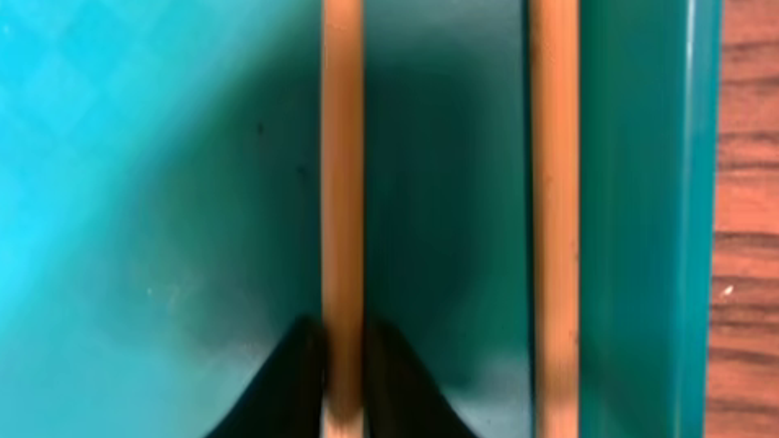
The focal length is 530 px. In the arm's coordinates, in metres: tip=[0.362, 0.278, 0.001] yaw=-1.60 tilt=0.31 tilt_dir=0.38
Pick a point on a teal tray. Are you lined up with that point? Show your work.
Teal tray: at (74, 39)
Where the gripper would land: (341, 344)
Gap right in the picture ≈ -0.052 m
Gap up in the picture ≈ 0.055 m
Picture right, in the arm's axes = (cos(yaw), sin(yaw)) = (cos(-1.60), sin(-1.60)) = (-0.029, -1.000)
Picture up, in the arm's axes = (-sin(yaw), cos(yaw)) = (1.000, -0.029)
Move = gap right * picture right + gap up * picture up = -0.052 * (-0.029, -1.000) + 0.055 * (1.000, -0.029) = (0.057, 0.050) m
Target = tip + move = (0.362, 0.278) + (0.057, 0.050) = (0.419, 0.328) m
Length of the move = sqrt(0.057^2 + 0.050^2) = 0.076 m
Lined up (within 0.02 m)? 0.076 >= 0.02, so no
